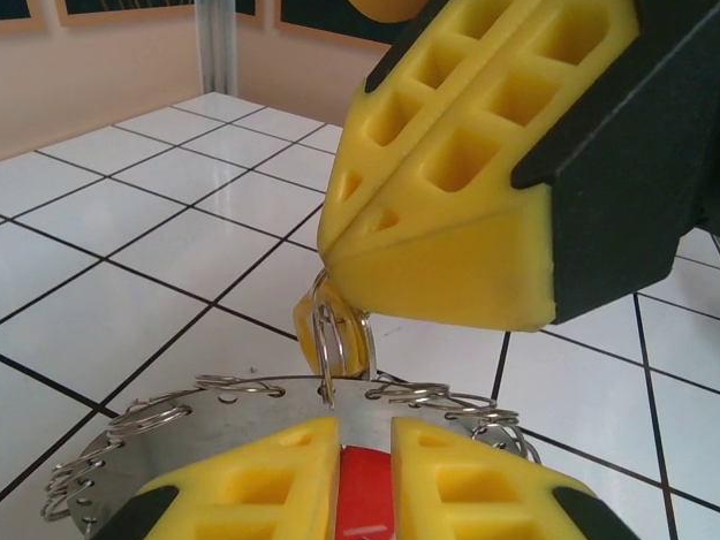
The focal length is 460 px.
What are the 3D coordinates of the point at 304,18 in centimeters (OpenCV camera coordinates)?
(-7.9, -36.0, 65.1)

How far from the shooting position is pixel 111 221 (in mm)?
386

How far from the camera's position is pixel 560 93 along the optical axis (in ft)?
0.21

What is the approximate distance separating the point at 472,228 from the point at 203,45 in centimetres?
75.9

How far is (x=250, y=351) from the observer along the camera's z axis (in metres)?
0.29

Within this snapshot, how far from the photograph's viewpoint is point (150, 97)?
0.64 meters

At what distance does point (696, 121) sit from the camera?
66 millimetres

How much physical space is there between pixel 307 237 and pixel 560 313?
33.8 centimetres

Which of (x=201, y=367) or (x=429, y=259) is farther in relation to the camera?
(x=201, y=367)

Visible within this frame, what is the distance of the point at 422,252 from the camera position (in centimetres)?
7.1

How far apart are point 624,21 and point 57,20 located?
0.61 metres

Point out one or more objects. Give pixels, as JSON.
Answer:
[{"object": "key", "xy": [327, 339]}, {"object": "keyring", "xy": [150, 420]}]

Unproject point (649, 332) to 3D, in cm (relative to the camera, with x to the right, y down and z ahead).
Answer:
(23.2, 5.0, 36.1)

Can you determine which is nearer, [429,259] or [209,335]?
[429,259]

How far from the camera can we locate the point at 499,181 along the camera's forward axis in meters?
0.06

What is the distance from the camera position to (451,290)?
0.251 ft

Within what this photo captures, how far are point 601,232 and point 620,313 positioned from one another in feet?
1.17

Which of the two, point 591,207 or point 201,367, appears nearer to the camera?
point 591,207
